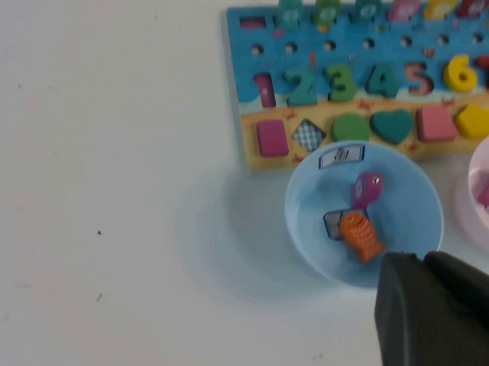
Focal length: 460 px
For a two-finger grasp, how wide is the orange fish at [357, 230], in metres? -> 0.024m.
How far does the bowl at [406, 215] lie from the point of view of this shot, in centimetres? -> 38.4cm.
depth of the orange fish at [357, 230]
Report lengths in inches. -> 14.7in.
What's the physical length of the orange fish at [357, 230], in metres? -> 0.040m.
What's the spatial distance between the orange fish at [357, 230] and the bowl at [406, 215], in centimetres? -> 4.5cm.
